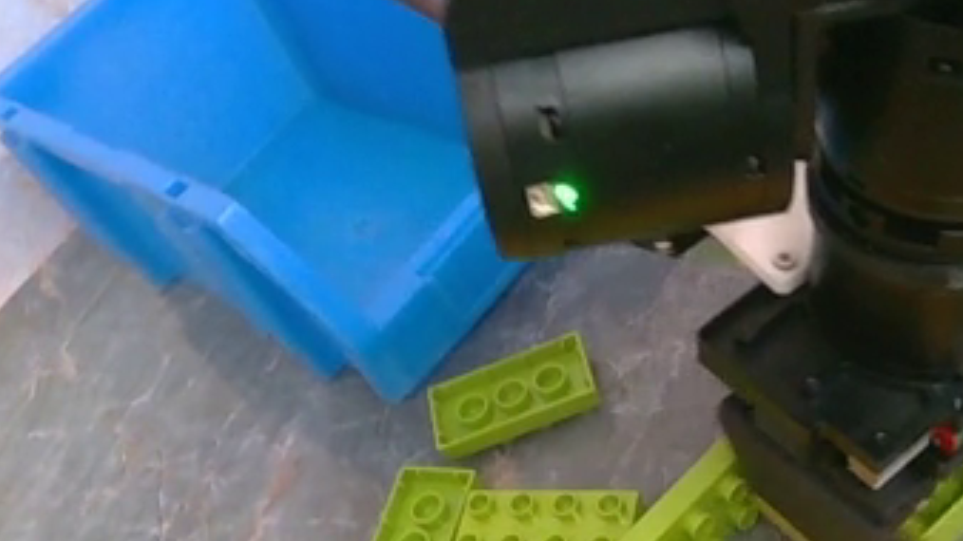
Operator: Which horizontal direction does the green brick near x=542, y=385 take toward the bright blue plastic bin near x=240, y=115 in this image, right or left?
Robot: left
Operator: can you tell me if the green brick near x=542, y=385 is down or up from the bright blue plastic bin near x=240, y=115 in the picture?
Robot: down
